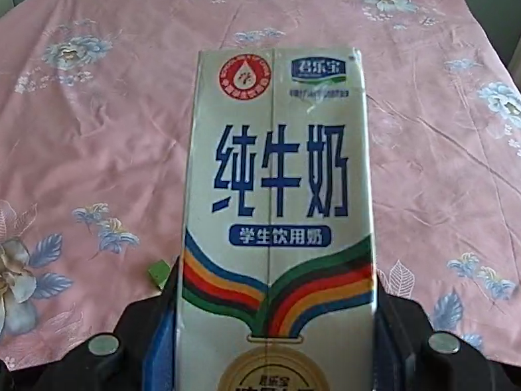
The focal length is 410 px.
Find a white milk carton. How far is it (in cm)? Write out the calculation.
Position in the image: (277, 265)
Edge pixels: (179, 265), (374, 269)
Size in pixels = √((374 − 179)² + (269 − 265)²) = 195 px
Real size ≈ 4.8 cm
Distance = focal length × real size / size in pixels = 410 × 4.8 / 195 = 10.1 cm
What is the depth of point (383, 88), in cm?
96.6
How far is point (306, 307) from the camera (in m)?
0.093
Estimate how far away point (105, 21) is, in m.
1.168
